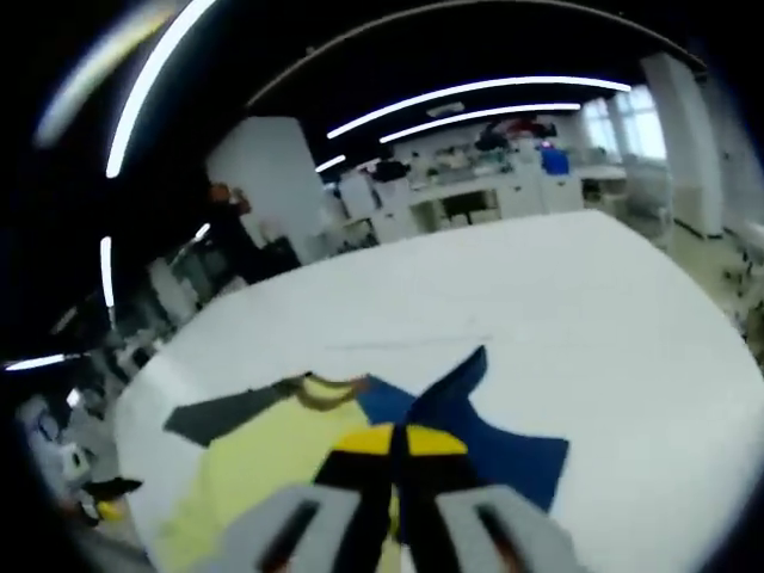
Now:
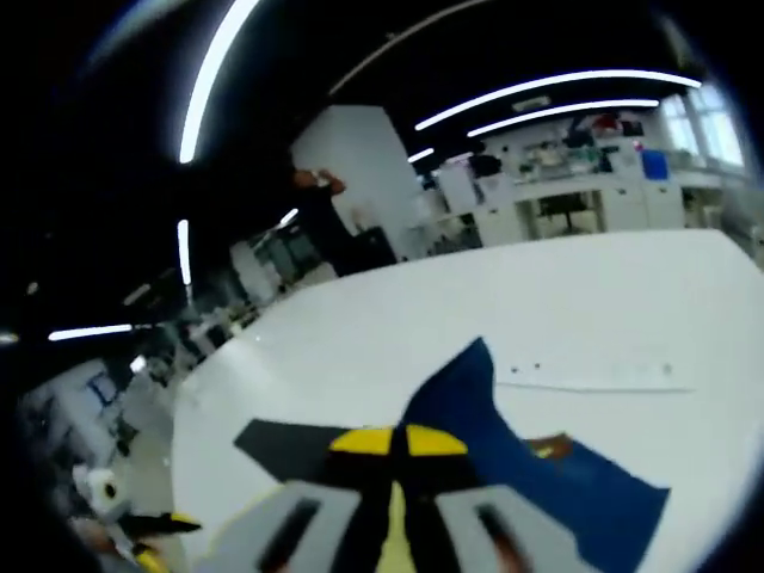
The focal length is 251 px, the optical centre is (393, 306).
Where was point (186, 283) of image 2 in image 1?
[109, 306]
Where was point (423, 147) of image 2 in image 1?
[332, 155]
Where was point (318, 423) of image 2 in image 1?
[220, 396]
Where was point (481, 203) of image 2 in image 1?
[379, 208]
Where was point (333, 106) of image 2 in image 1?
[249, 118]
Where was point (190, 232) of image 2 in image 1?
[112, 250]
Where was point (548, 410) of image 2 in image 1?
[365, 361]
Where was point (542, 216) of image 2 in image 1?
[444, 218]
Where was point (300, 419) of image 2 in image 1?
[208, 397]
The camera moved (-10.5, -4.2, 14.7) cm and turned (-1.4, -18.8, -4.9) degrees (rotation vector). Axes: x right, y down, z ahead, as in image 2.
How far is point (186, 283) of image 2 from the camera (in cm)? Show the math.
Same point in image 1: (109, 306)
Lens distortion: too large to triangulate
Depth ≈ 384.8 cm
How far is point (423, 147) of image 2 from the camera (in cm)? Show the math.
Same point in image 1: (332, 155)
Lens distortion: too large to triangulate
Depth ≈ 444.3 cm
